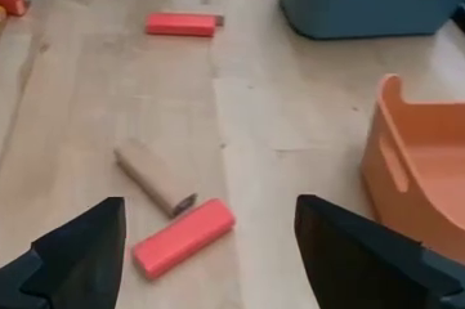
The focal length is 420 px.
How wide is the red block at column 161, row 251, so I know how far to open the claw?
A: 0.026 metres
B: 0.012 metres
Answer:
A
the depth at the red block at column 161, row 251?
A: 0.282 metres
B: 2.699 metres
C: 0.599 metres
D: 1.271 metres
Answer:
A
I'd like the real length of the red block at column 161, row 251, please.
A: 0.127 metres
B: 0.214 metres
C: 0.045 metres
D: 0.076 metres
Answer:
D
